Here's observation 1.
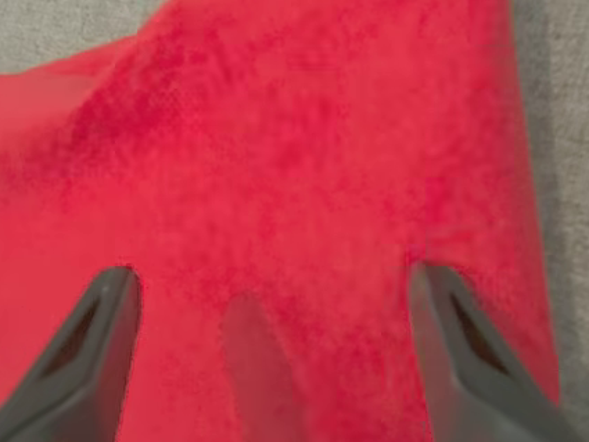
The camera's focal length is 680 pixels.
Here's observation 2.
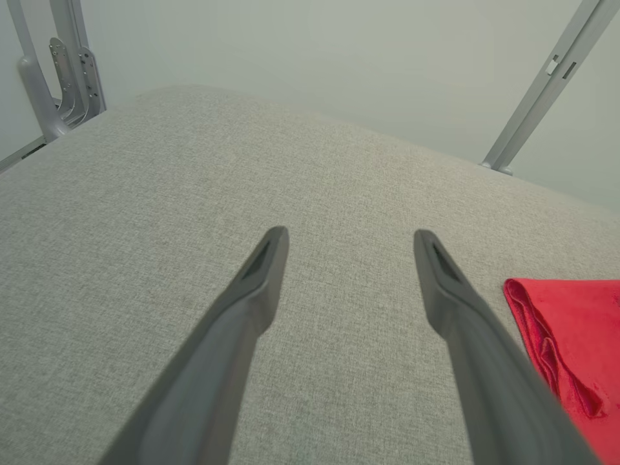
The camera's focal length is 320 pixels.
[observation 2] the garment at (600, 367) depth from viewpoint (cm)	21.2
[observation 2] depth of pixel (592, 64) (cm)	51.8
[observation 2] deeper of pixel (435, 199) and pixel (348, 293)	pixel (435, 199)
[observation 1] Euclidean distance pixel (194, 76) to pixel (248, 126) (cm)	1.7
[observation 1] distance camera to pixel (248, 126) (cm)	13.2
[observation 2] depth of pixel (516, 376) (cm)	5.8
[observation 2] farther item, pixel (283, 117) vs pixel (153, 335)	pixel (283, 117)
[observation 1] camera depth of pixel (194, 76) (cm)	13.7
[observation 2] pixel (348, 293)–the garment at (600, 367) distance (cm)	19.8
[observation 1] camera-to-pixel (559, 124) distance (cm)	11.1
